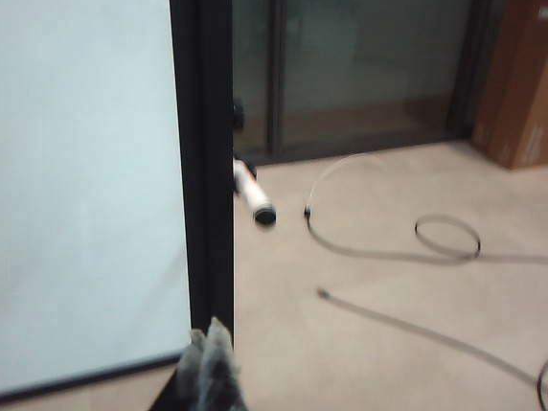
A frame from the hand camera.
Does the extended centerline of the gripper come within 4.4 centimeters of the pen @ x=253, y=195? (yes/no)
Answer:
No
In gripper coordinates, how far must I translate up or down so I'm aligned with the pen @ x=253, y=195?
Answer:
Down by 0.082 meters
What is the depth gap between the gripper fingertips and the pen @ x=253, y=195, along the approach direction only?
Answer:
0.184 meters
